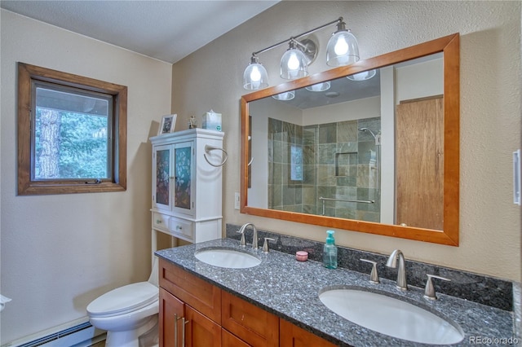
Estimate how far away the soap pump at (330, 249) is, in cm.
123.0
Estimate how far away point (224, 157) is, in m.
1.833
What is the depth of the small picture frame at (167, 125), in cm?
219.5
